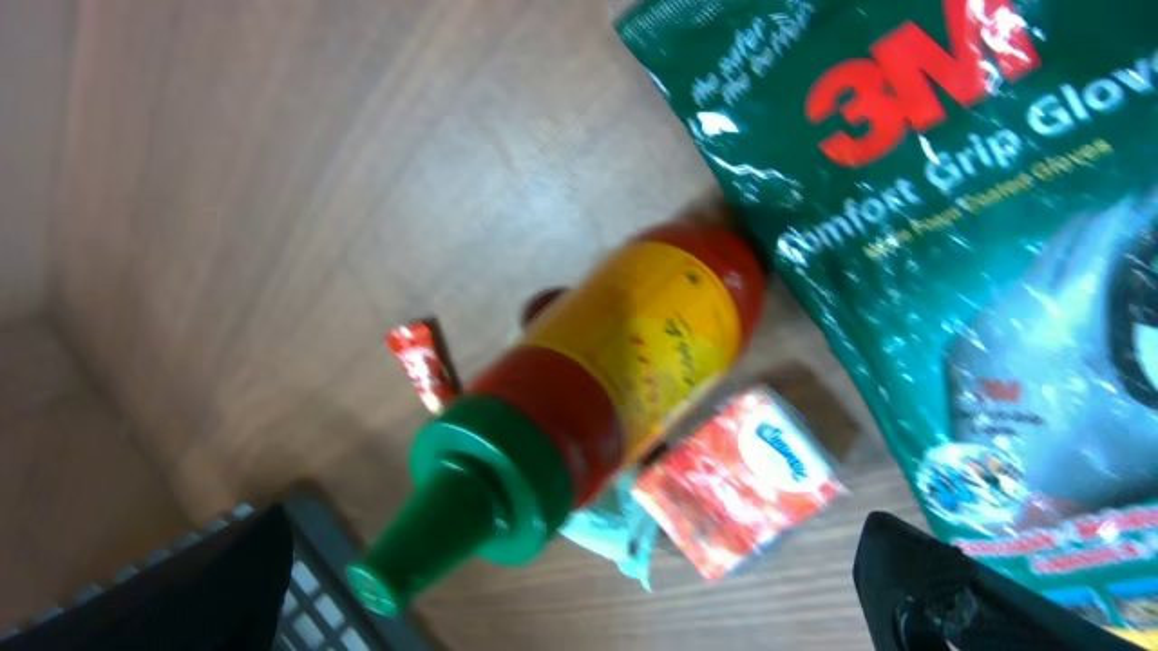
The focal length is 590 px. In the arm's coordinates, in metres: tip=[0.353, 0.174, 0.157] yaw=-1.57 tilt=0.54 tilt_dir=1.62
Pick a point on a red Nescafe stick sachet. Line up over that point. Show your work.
Red Nescafe stick sachet: at (411, 340)
Where the gripper would land: (788, 266)
Error right in the image ~ -0.208 m
Error up in the image ~ -0.091 m
Image right, in the arm's axes = (cos(yaw), sin(yaw)) = (cos(-1.57), sin(-1.57)) = (0.001, -1.000)
Image up, in the arm's axes = (-sin(yaw), cos(yaw)) = (1.000, 0.001)
Move = error right * image right + error up * image up = -0.208 * (0.001, -1.000) + (-0.091) * (1.000, 0.001) = (-0.091, 0.208) m
Goal = tip + move = (0.353, 0.174) + (-0.091, 0.208) = (0.262, 0.382) m
Distance to move = sqrt((-0.091)**2 + 0.208**2) = 0.227 m
Lined up to begin with (within 0.02 m)? 0.227 >= 0.02, so no
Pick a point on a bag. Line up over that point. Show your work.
Bag: at (923, 132)
Where the gripper would land: (788, 266)
Error right in the image ~ 0.032 m
Error up in the image ~ 0.048 m
Image right, in the arm's axes = (cos(yaw), sin(yaw)) = (cos(-1.57), sin(-1.57)) = (0.001, -1.000)
Image up, in the arm's axes = (-sin(yaw), cos(yaw)) = (1.000, 0.001)
Move = error right * image right + error up * image up = 0.032 * (0.001, -1.000) + 0.048 * (1.000, 0.001) = (0.048, -0.032) m
Goal = tip + move = (0.353, 0.174) + (0.048, -0.032) = (0.401, 0.142) m
Distance to move = sqrt(0.048**2 + (-0.032)**2) = 0.058 m
Lined up to begin with (within 0.02 m)? 0.058 >= 0.02, so no
